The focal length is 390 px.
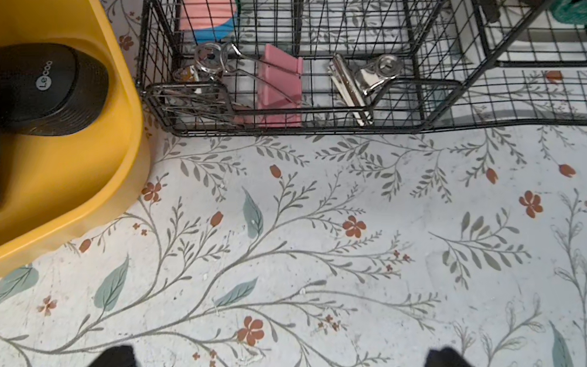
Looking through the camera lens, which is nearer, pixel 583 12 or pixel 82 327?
pixel 583 12

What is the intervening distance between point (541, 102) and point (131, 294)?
0.33 m

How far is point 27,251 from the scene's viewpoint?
0.21 m

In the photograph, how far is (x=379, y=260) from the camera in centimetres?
27.1

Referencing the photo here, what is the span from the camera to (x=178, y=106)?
243 mm

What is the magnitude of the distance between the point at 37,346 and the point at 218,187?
138 millimetres

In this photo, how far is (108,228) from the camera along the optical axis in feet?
0.86

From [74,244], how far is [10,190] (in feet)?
0.19

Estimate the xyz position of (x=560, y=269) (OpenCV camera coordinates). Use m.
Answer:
(0.182, 0.053, 0.279)

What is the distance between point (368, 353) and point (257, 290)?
7.8 centimetres

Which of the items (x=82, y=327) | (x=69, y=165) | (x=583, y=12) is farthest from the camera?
(x=69, y=165)

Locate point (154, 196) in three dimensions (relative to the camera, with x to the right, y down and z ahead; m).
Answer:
(-0.096, 0.007, 0.271)

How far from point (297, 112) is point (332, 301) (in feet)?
0.38

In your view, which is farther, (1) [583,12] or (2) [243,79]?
(2) [243,79]

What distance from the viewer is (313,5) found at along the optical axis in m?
0.32

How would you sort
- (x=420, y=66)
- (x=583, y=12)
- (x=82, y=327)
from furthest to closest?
(x=420, y=66)
(x=82, y=327)
(x=583, y=12)

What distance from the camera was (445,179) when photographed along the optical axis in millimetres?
289

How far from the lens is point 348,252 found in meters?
0.27

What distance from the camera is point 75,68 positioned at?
25.4 centimetres

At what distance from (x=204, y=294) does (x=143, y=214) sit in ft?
0.21

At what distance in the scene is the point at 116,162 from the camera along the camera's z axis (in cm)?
27.0

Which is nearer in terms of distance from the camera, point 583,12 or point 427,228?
point 583,12

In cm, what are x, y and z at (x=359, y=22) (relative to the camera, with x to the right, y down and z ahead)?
(5.4, -12.4, 31.4)
